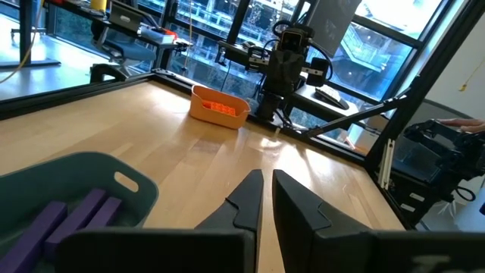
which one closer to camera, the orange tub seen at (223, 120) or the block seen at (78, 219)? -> The block
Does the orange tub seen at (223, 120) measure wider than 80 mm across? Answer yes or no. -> Yes
